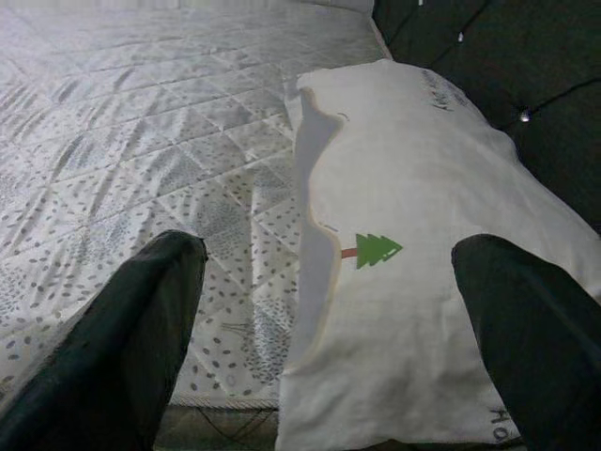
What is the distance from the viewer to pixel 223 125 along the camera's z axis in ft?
2.38

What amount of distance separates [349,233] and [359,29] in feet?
3.43

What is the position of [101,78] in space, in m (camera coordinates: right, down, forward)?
(-0.399, -0.288, 0.760)

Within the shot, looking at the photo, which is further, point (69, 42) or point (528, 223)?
point (69, 42)

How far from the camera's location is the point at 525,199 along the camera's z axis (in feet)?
1.37

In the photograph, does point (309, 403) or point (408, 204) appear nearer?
point (309, 403)

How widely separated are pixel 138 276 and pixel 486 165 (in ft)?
1.48

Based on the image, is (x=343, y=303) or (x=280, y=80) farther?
(x=280, y=80)

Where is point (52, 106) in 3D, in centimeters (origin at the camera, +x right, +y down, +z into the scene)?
(-43.5, -20.2, 66.3)

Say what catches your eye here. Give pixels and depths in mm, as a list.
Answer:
- pillow (413, 243): 381 mm

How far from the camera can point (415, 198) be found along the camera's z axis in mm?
410

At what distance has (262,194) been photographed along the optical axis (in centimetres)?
61.5

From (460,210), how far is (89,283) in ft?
1.38

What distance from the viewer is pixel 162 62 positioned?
0.85 meters

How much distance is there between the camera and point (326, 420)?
0.37 meters

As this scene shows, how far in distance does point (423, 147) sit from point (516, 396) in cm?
41.3

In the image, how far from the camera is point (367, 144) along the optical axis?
47.9 cm

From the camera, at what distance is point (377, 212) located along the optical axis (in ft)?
1.35
